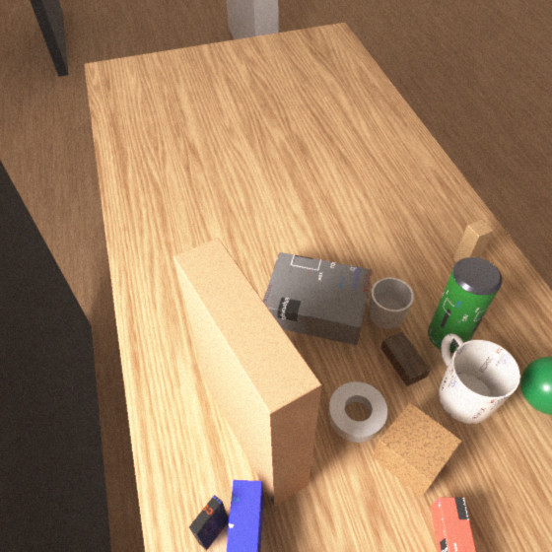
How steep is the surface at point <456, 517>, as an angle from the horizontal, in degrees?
0

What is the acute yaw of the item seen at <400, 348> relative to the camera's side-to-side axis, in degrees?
65

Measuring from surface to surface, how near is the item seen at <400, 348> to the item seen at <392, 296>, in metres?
0.016

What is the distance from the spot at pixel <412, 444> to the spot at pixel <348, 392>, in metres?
0.098

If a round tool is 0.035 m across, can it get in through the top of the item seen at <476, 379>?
yep

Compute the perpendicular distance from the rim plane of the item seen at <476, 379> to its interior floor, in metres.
0.073

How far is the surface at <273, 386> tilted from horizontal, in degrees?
0

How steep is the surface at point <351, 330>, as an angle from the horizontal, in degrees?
89

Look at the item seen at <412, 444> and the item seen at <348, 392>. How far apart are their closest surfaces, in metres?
0.010

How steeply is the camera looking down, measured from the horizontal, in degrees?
52

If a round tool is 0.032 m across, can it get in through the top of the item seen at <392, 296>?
yep

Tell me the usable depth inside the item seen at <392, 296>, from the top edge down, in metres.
0.039

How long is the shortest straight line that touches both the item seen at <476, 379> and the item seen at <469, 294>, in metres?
0.006

